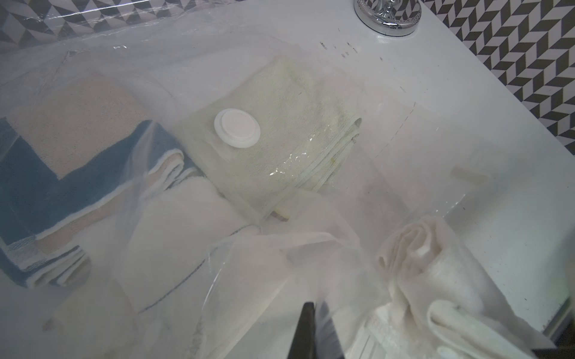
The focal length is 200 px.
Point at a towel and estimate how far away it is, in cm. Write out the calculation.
Location: (308, 124)
Edges: (233, 90), (319, 188)
Span in the image = √((319 - 233)² + (188 - 90)²) = 130 px
Physical span ≈ 19.4 cm
Depth = focal length · physical span / span in the image = 200 · 19.4 / 130 = 29.8 cm
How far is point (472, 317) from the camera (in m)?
0.13
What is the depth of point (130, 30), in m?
0.35
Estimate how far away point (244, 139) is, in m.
0.28
